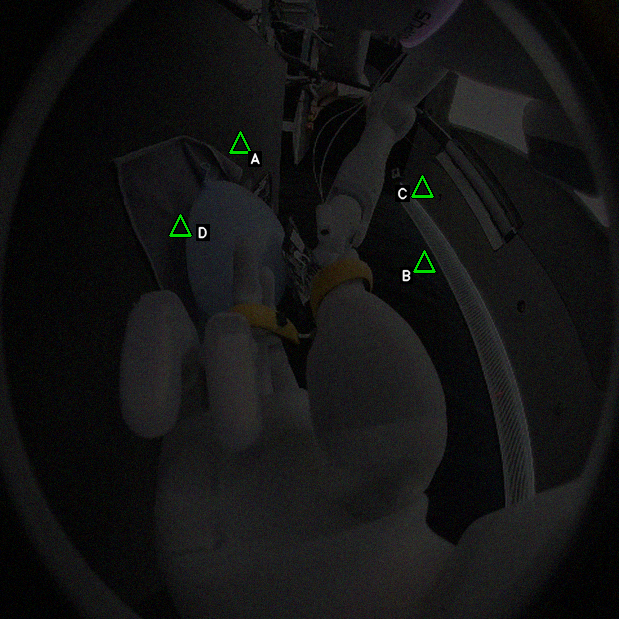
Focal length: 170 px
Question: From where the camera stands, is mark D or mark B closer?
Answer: mark D

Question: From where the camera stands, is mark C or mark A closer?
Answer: mark A

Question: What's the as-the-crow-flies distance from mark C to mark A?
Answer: about 248.4 centimeters

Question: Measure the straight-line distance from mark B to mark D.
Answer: about 192.2 centimeters

